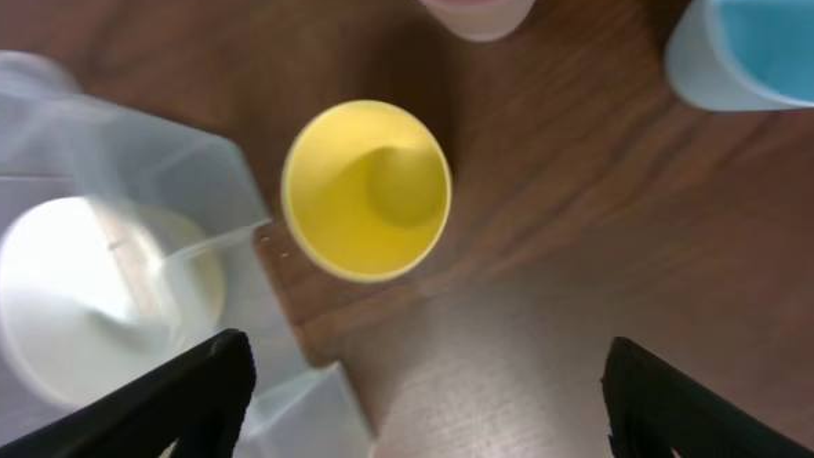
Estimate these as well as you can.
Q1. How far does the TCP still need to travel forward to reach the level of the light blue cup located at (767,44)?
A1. 17.5 centimetres

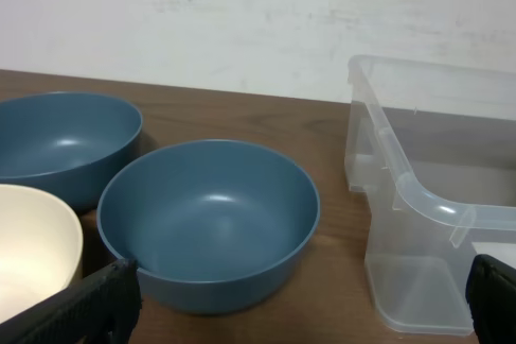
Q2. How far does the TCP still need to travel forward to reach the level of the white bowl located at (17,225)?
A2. 13.5 centimetres

